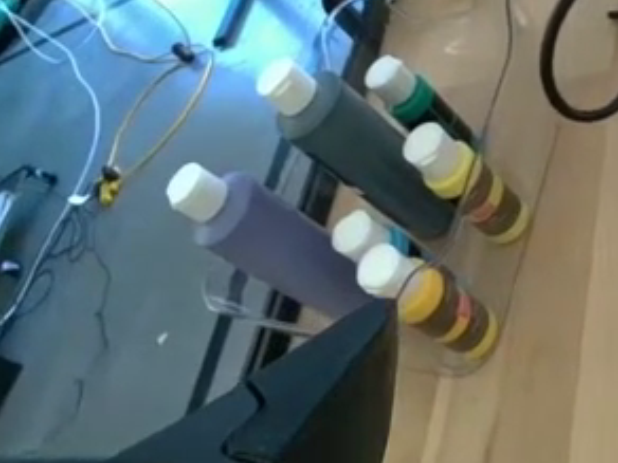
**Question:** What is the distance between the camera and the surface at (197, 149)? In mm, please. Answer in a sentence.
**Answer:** The z-distance from the camera to the surface at (197, 149) is 2654 mm.

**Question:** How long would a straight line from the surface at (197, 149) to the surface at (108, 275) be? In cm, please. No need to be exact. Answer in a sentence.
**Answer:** The estimated distance from the surface at (108, 275) to the surface at (197, 149) is 54 cm.

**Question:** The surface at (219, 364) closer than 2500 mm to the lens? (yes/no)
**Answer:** Yes

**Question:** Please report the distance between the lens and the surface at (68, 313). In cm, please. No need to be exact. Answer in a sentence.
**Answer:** Seen from the camera, the surface at (68, 313) lies at a depth of 269 cm.

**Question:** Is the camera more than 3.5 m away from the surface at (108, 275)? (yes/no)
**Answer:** No

